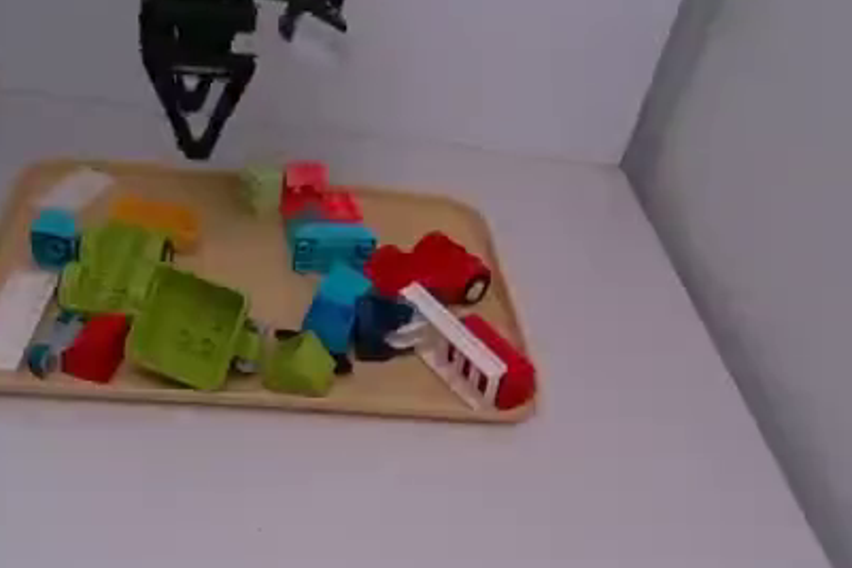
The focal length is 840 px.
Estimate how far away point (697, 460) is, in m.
0.562
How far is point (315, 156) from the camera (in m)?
0.781
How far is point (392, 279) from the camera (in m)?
0.599
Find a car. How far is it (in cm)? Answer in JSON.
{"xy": [438, 264], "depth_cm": 62.4}
